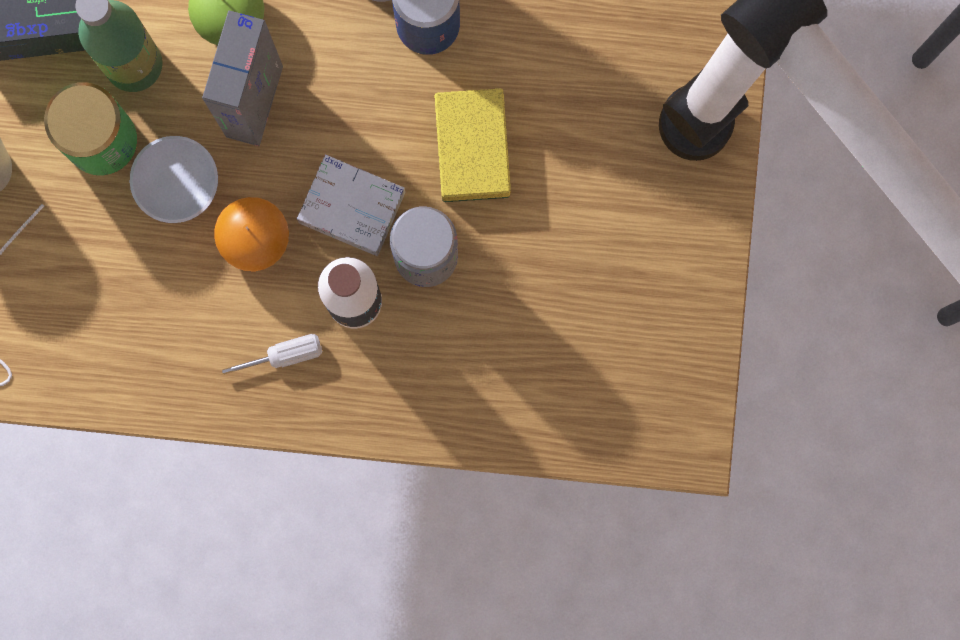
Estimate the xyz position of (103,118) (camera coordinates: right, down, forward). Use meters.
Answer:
(-0.365, -0.195, 1.983)

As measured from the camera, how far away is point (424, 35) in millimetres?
2017

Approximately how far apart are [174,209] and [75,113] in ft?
0.51

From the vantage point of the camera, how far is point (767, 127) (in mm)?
2982

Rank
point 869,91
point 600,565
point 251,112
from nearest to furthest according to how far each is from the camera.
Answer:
point 869,91, point 251,112, point 600,565

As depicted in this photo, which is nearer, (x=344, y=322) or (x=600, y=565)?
(x=344, y=322)

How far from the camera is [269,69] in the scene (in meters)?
2.02

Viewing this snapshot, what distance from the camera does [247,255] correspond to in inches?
79.49

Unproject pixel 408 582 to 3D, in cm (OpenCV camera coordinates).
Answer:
(-10.2, 37.4, 291.1)

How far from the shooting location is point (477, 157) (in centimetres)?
205.8

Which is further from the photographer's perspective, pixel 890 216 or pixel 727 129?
pixel 890 216

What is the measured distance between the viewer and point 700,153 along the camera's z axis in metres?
2.06

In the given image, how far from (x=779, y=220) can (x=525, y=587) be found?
2.116 feet

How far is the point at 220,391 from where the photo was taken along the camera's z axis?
2.07 metres

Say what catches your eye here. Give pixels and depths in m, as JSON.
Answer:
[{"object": "bowl", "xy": [173, 179], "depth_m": 2.084}, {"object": "box", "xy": [243, 78], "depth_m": 1.905}]

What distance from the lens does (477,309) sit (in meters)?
2.08

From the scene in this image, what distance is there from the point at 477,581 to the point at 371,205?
0.99 m

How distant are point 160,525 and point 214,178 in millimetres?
973
